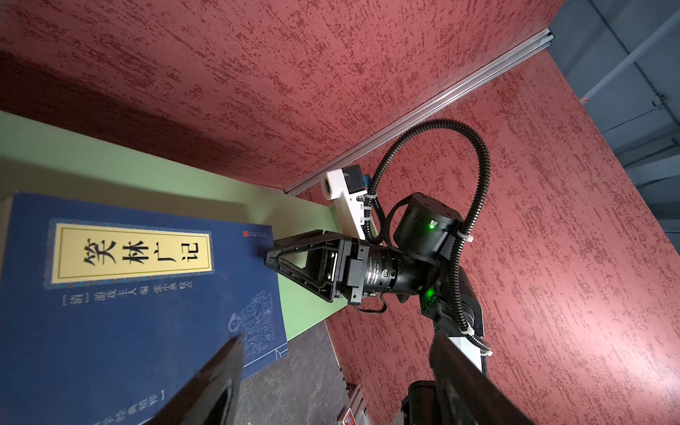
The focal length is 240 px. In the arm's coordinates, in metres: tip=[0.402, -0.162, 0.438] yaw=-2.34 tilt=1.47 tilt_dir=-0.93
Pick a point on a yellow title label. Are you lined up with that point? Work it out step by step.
Yellow title label: pixel (97, 253)
Spot straight below the gripper: (154, 406)
Error right in the picture ~ -0.073 m
Error up in the picture ~ 0.054 m
Picture right, in the arm's axes = (cos(yaw), sin(yaw)) = (cos(-2.34), sin(-2.34)) = (-0.696, -0.718)
Picture up, in the arm's axes = (-sin(yaw), cos(yaw)) = (0.718, -0.696)
Move = error right * picture right + error up * picture up = -0.073 * (-0.696, -0.718) + 0.054 * (0.718, -0.696) = (0.090, 0.015) m
Target = tip + move = (0.402, -0.162) + (0.090, 0.015) = (0.492, -0.147) m
Length of the move = sqrt(0.090**2 + 0.015**2) = 0.091 m
Lined up (within 0.02 m)? 0.091 >= 0.02, so no
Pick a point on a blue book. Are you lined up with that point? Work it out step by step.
Blue book: pixel (131, 291)
Spot straight below the gripper: (154, 406)
Error right in the picture ~ -0.046 m
Error up in the picture ~ 0.046 m
Picture right, in the arm's axes = (cos(yaw), sin(yaw)) = (cos(-2.34), sin(-2.34)) = (-0.696, -0.718)
Picture up, in the arm's axes = (-sin(yaw), cos(yaw)) = (0.718, -0.696)
Move = error right * picture right + error up * picture up = -0.046 * (-0.696, -0.718) + 0.046 * (0.718, -0.696) = (0.065, 0.001) m
Target = tip + move = (0.402, -0.162) + (0.065, 0.001) = (0.467, -0.161) m
Length of the move = sqrt(0.065**2 + 0.001**2) = 0.065 m
Lined up (within 0.02 m)? 0.065 >= 0.02, so no
